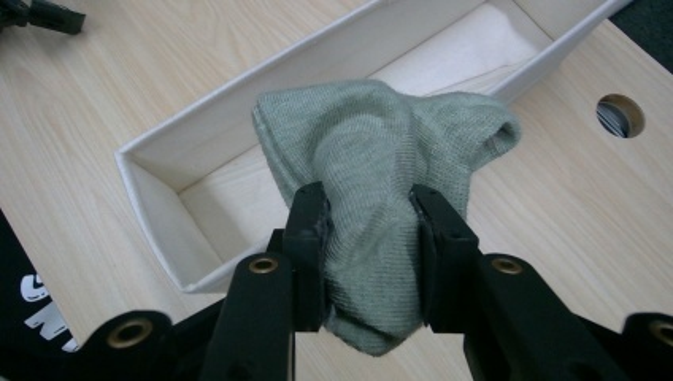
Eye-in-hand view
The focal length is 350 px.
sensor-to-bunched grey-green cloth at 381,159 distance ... 94 mm
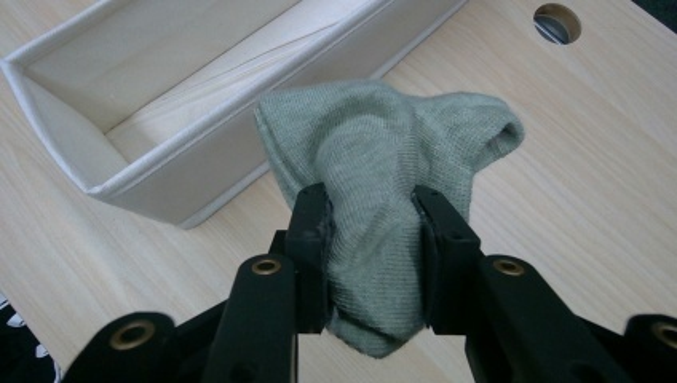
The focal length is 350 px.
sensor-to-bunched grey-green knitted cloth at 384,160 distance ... 94 mm
